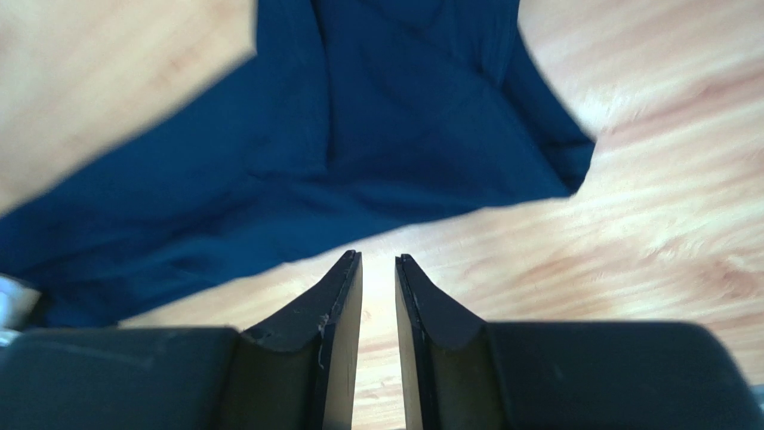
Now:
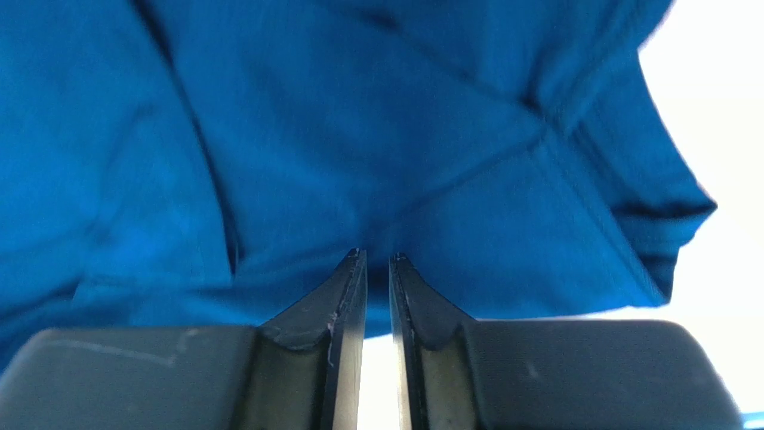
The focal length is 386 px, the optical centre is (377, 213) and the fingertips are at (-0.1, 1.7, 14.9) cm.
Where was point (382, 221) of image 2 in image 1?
[409, 141]
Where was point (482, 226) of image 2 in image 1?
[463, 142]
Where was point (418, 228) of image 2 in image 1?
[428, 145]
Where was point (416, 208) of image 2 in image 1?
[427, 134]
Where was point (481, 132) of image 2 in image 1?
[457, 86]
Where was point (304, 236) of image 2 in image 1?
[365, 149]
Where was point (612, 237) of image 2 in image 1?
[531, 148]
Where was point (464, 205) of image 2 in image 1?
[453, 129]
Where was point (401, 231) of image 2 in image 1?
[419, 147]
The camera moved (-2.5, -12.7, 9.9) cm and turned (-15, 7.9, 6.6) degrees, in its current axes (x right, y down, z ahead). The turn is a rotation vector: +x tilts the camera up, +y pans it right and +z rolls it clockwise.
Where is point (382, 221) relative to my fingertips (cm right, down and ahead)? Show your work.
Match in image 1: (409, 141)
Lens distortion: small
With the camera's turn undone = (409, 141) rotated by (15, -7.9, -6.6) degrees = (340, 28)
Parallax in y = 28 - 221 = -193 px
Pixels from centre = 28 - 213 = -185 px
Depth = (focal length * move down - pixels from centre * move ahead) / parallax = (386 * (-12.7) - (-185) * 9.9) / (-193) = (-4902.2 - (-1831.5)) / (-193) = -3070.7 / (-193) = 15.9 cm
Right of the camera = (x - centre x) * depth / focal length = (382 - 377) * 15.9 / 386 = 0.2 cm
Down from the camera = (y - centre y) * depth / focal length = (221 - 213) * 15.9 / 386 = 0.3 cm
Offset = (right, down, depth) - fingertips = (0.2, 0.3, 15.9) - (-0.1, 1.7, 14.9) = (0.3, -1.4, 1.0) cm
If I closed now, would that point be between the fingertips? no
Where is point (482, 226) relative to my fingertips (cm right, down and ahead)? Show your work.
Match in image 1: (463, 142)
Lens distortion: small
With the camera's turn undone = (463, 142) rotated by (15, -7.9, -6.6) degrees = (398, 25)
Parallax in y = 25 - 226 = -201 px
Pixels from centre = 25 - 213 = -188 px
Depth = (focal length * move down - pixels from centre * move ahead) / parallax = (386 * (-12.7) - (-188) * 9.9) / (-201) = (-4902.2 - (-1861.2)) / (-201) = -3041 / (-201) = 15.1 cm
Right of the camera = (x - centre x) * depth / focal length = (482 - 377) * 15.1 / 386 = 4.1 cm
Down from the camera = (y - centre y) * depth / focal length = (226 - 213) * 15.1 / 386 = 0.5 cm
Offset = (right, down, depth) - fingertips = (4.1, 0.5, 15.1) - (-0.1, 1.7, 14.9) = (4.2, -1.2, 0.2) cm
If I closed now, would that point be between the fingertips? maybe
